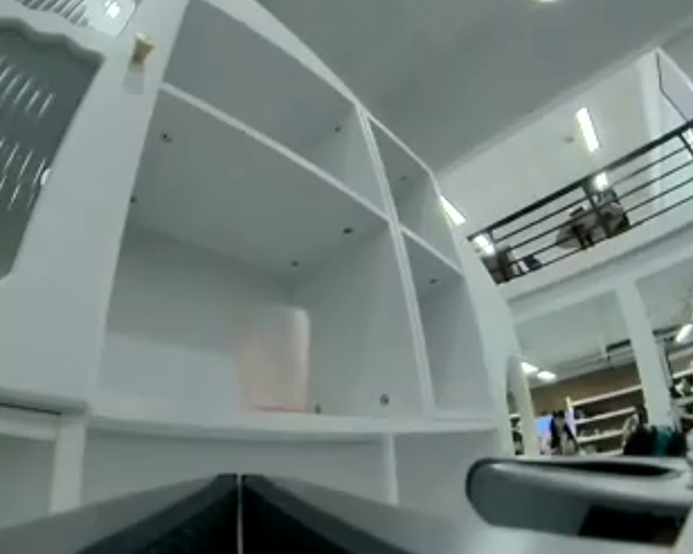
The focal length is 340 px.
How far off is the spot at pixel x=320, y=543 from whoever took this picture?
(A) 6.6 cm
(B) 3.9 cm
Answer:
A
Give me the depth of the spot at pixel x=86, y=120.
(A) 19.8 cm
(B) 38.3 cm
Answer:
A
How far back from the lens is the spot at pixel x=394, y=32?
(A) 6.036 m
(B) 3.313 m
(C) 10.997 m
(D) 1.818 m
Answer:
B
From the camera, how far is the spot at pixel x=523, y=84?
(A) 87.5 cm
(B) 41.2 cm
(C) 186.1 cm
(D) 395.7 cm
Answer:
D
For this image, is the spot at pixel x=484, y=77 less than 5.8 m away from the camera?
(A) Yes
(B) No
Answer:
A
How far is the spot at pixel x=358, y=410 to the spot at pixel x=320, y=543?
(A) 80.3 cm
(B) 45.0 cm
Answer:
B
